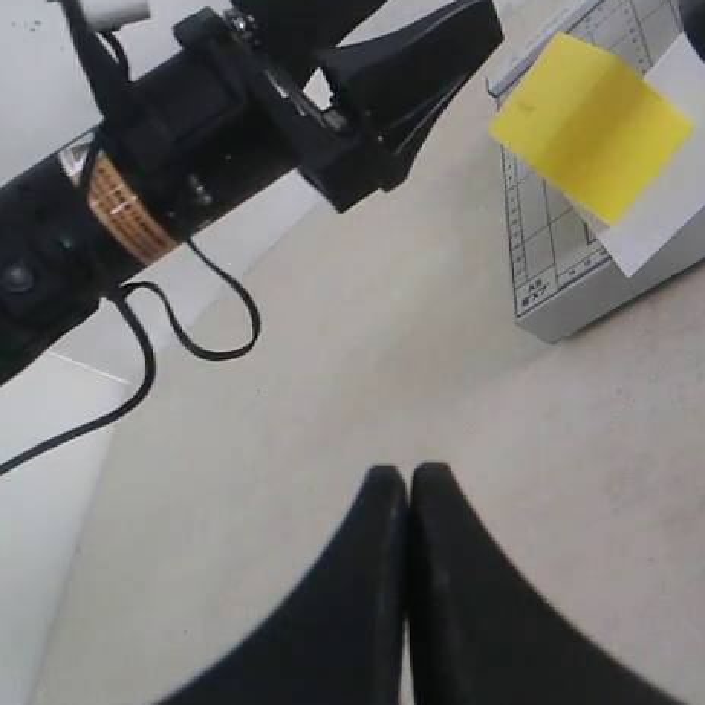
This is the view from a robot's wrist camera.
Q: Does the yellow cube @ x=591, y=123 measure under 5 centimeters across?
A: no
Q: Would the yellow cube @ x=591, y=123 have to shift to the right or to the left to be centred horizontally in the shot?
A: left
